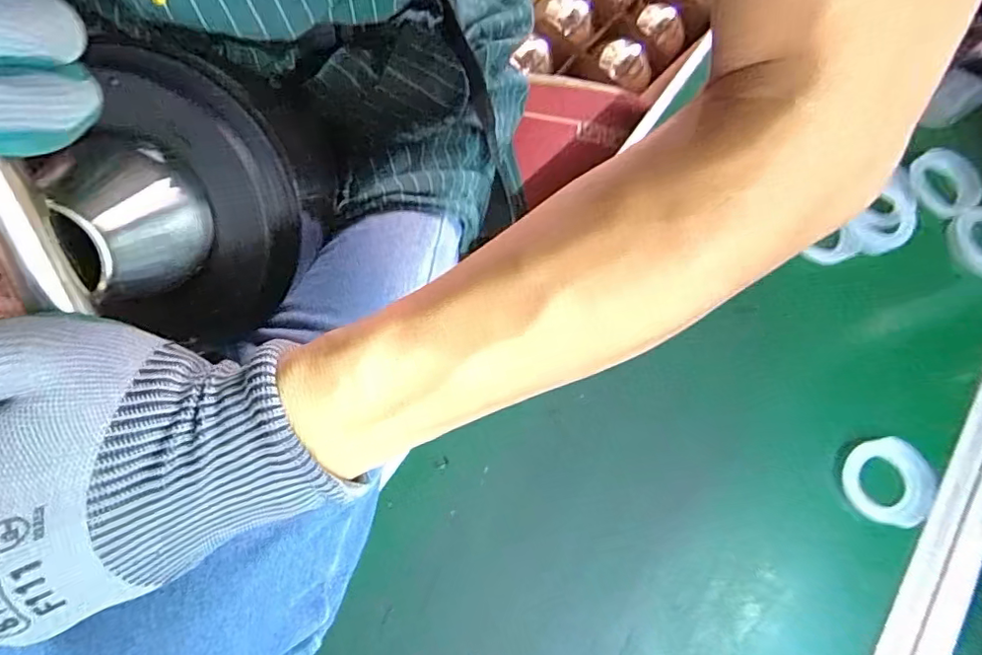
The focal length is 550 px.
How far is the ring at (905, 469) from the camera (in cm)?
38.7
